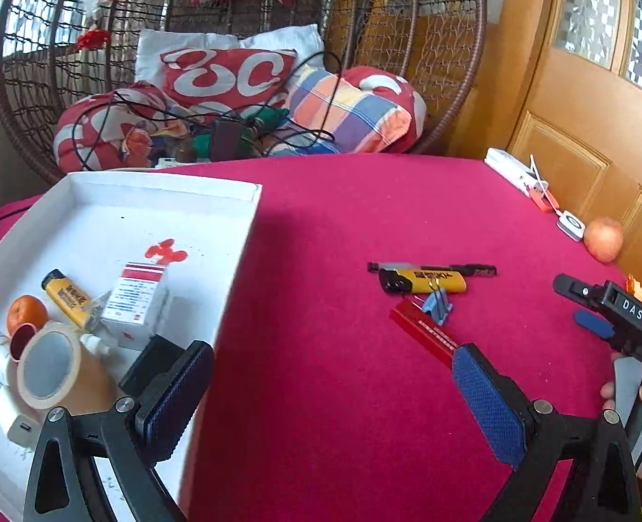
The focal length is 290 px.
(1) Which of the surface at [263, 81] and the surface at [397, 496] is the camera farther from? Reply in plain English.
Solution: For the surface at [263, 81] versus the surface at [397, 496], the deeper object is the surface at [263, 81].
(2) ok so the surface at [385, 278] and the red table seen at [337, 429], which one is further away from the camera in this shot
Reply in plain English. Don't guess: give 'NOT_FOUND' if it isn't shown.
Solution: Seen from the camera, of the surface at [385, 278] and the red table seen at [337, 429] the further one is the surface at [385, 278].
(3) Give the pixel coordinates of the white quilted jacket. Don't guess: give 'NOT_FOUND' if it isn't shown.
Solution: NOT_FOUND
